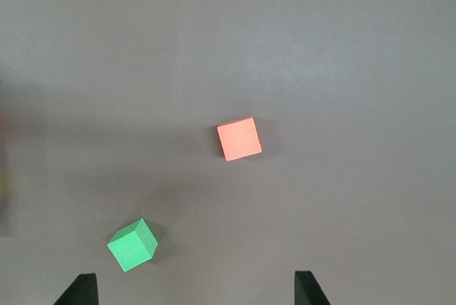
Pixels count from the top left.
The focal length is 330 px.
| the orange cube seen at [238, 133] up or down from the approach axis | up |
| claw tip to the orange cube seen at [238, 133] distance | 40.7 cm |
